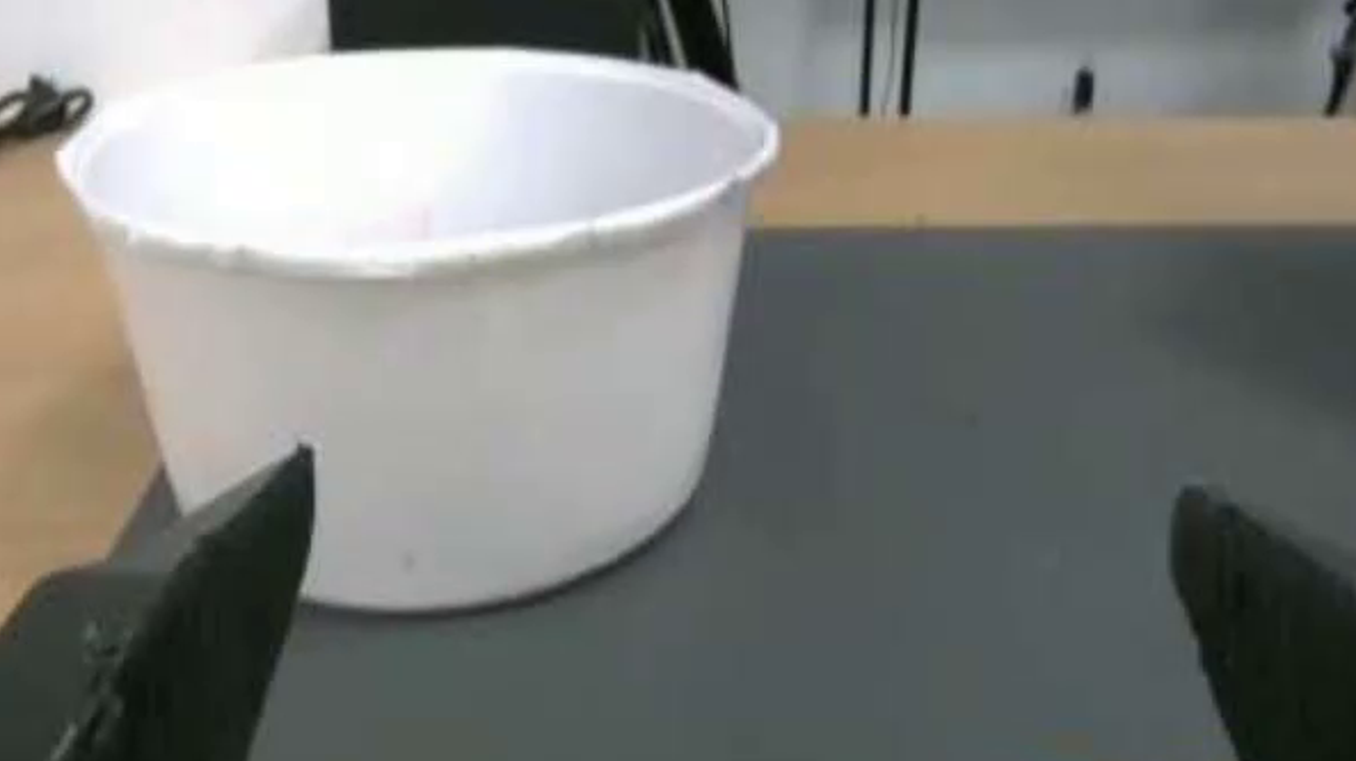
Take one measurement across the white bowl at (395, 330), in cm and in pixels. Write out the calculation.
True size ≈ 18.0 cm
Opposite edges: (126, 330), (726, 330)
Size in pixels = 726 - 126 = 600 px
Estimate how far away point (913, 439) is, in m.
0.432
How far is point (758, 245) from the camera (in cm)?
60.2
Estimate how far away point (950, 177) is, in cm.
70.9
